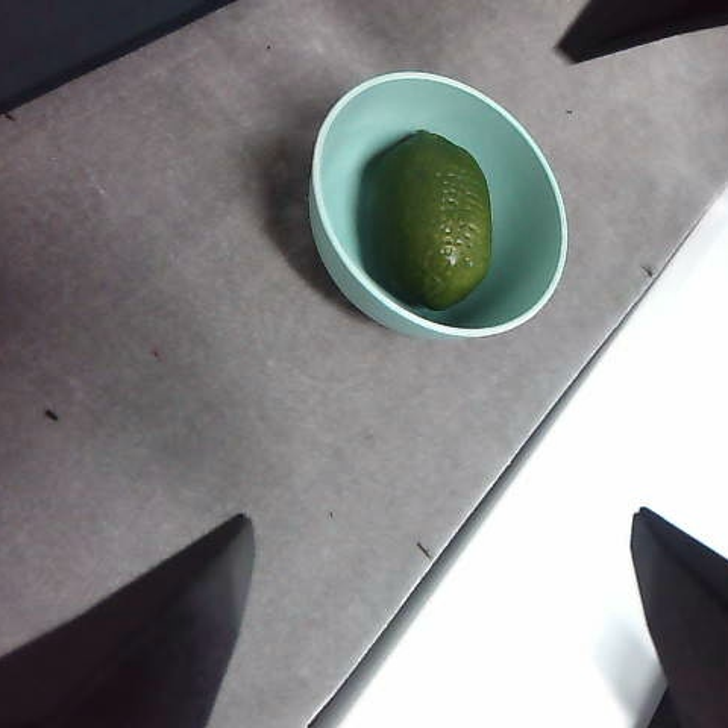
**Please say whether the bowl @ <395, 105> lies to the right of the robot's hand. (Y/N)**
N

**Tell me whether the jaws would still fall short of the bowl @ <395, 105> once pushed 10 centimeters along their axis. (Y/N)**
Y

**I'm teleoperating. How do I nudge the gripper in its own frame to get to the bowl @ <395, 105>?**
2.4 centimeters left / 7.2 centimeters up / 22.8 centimeters forward

